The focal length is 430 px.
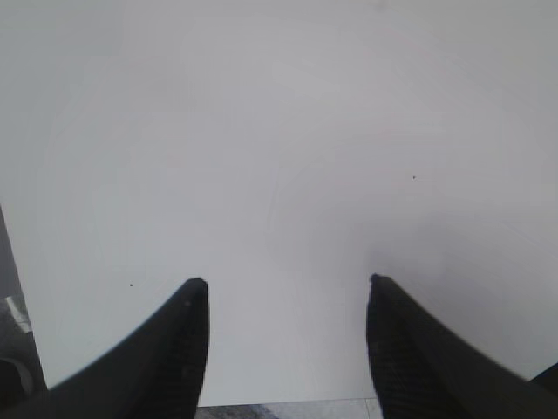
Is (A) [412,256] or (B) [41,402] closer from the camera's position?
(B) [41,402]

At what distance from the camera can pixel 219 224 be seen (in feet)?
1.13

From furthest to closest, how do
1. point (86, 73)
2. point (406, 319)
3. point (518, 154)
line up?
1. point (86, 73)
2. point (518, 154)
3. point (406, 319)

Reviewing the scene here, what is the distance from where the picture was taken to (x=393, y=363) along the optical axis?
9.7 centimetres

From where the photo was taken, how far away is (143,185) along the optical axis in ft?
1.17

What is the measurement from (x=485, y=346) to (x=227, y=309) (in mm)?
195

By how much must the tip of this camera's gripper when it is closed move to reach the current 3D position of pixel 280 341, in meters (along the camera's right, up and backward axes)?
(-0.001, -0.085, -0.224)

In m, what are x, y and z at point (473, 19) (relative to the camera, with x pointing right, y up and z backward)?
(0.129, 0.117, -0.287)

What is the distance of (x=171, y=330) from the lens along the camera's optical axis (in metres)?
0.09

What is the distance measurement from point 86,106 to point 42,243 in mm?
129

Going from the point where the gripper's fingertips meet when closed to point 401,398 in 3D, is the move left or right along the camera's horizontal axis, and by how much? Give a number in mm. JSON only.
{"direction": "right", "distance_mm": 24}

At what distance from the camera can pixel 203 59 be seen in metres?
0.33

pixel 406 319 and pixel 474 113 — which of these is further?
pixel 474 113

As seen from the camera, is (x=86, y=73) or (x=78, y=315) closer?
(x=86, y=73)

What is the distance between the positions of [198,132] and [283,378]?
0.685 ft

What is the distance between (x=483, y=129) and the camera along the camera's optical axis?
29.4 cm

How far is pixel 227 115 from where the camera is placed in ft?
1.09

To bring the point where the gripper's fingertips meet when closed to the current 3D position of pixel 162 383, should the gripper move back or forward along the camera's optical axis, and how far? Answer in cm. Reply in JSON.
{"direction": "back", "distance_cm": 4.1}

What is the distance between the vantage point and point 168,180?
0.35 meters

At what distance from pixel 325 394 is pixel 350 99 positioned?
229 mm

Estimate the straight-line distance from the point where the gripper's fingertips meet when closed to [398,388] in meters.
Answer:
0.04

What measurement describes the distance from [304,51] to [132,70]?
0.14 m

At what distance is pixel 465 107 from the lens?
0.968 feet

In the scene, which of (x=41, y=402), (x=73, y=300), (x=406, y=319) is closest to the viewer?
(x=41, y=402)

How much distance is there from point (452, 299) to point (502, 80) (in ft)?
0.51

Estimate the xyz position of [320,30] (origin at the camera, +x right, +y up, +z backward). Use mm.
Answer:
(30, 119, -310)

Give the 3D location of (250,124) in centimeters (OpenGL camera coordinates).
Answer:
(-2.2, 5.5, -33.0)
